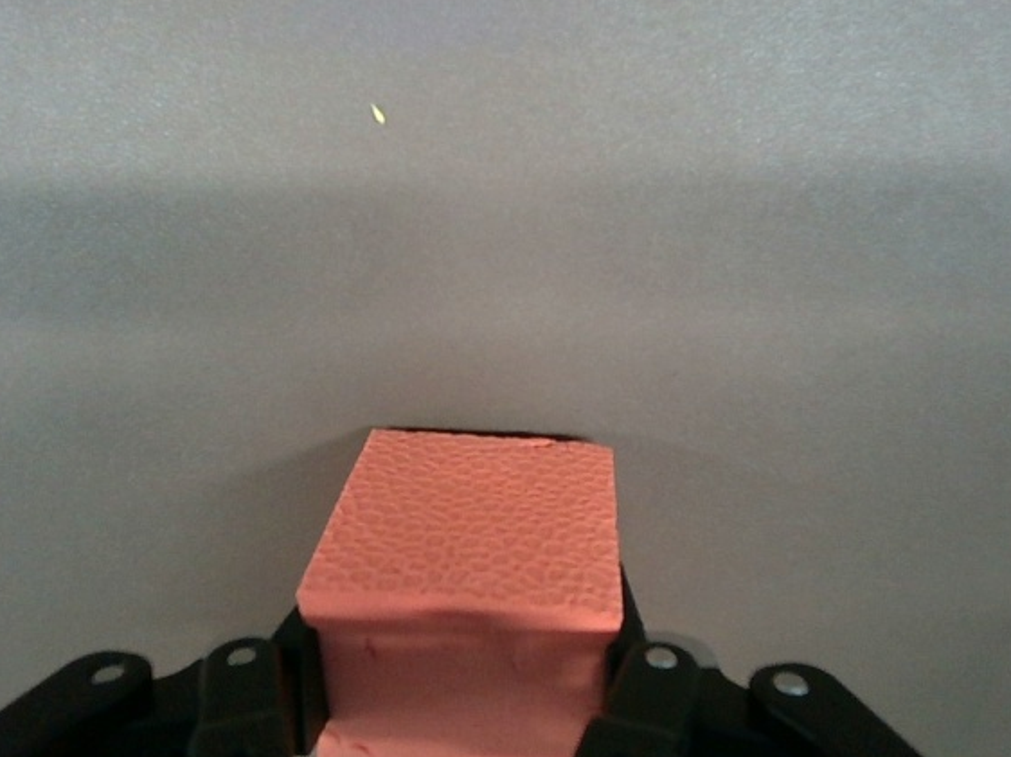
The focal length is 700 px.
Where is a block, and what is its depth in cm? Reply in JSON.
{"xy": [459, 592], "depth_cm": 12.2}
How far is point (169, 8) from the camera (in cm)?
14.9
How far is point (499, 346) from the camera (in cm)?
17.1
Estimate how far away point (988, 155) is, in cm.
16.3
